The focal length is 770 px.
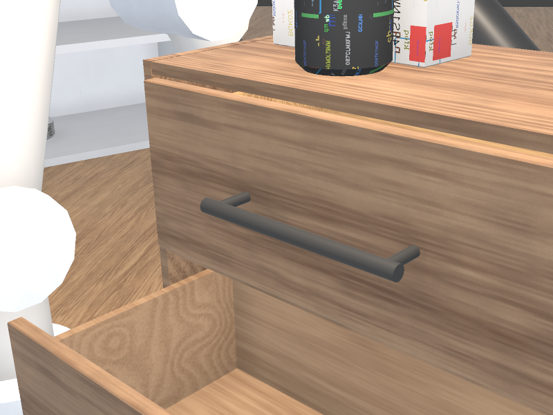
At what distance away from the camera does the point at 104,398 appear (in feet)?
1.60

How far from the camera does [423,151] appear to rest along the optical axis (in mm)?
435

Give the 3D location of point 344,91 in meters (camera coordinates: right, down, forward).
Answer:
(0.043, -0.074, 0.493)

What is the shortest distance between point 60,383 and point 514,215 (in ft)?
1.05

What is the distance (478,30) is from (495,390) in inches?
18.21

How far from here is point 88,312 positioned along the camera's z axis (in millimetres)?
884

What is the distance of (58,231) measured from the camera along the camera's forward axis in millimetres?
671

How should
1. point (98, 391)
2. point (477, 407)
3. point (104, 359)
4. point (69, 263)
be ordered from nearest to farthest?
point (98, 391) → point (477, 407) → point (104, 359) → point (69, 263)

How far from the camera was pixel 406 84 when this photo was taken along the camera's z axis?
0.51 metres

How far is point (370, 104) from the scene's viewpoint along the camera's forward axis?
18.39 inches

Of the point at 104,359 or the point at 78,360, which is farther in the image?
the point at 104,359

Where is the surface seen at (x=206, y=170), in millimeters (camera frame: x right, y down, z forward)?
(-52, -28, 577)

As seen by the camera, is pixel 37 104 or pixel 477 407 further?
pixel 37 104

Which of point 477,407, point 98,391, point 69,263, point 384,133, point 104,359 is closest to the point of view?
point 384,133

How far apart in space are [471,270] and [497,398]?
0.15 m

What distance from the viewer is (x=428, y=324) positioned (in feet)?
1.53

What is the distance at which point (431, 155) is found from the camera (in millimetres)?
432

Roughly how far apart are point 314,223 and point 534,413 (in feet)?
0.64

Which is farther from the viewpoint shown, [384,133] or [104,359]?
[104,359]

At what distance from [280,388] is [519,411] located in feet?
0.80

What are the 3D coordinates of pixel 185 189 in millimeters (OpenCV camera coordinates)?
(-71, -14, 602)

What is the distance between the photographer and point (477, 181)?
0.41 metres

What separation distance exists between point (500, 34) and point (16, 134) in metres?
0.49
